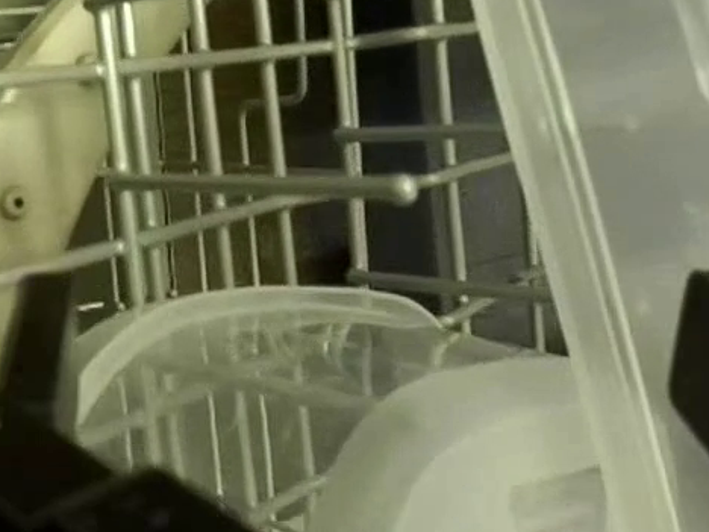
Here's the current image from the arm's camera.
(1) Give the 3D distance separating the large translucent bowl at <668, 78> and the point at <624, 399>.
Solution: Around 6.0cm, point to point.
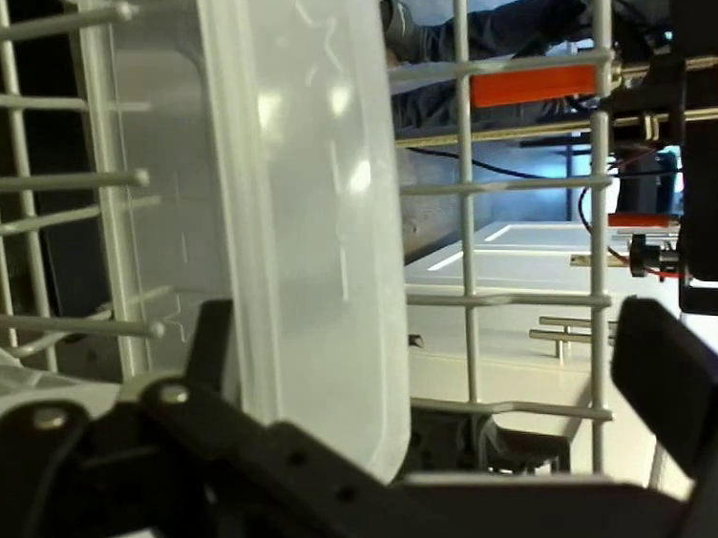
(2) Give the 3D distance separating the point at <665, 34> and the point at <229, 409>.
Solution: Around 42.1cm, point to point.
